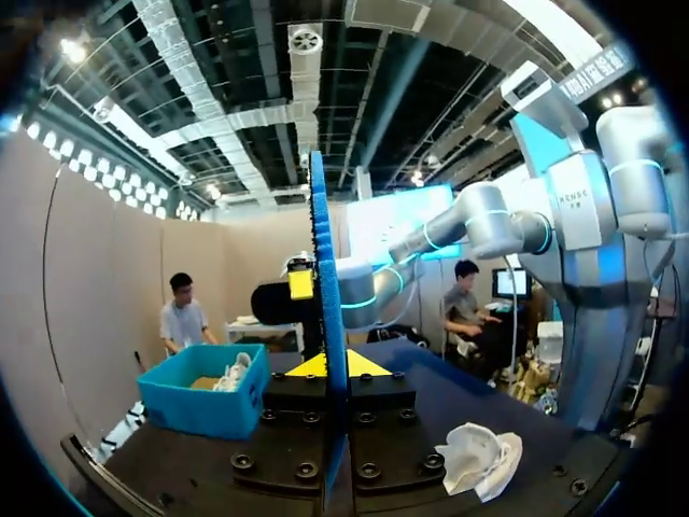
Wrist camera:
1. How far off is the point at 290,205 from whoever took this picture? A rough figure will do. Don't use digits.
Seven hundred thirty centimetres
2. I want to know how far the point at 464,309 is from the camera. A rough figure will do. Don't use digits.
One hundred ninety centimetres
3. What is the depth value of the point at 524,276? A rough figure will do. Don't use digits.
One hundred eighty-seven centimetres
4. Estimate, in the real 3D scene, the distance from the point at 327,120 to the point at 290,205. A rough figure will do. Don't use digits.
Three hundred fifteen centimetres
5. Depth to the point at 295,186, please. A rough figure will do. Don't use digits.
Seven hundred thirteen centimetres
6. i need the depth for the point at 444,303
A rough figure will do. Don't use digits.
Two hundred four centimetres
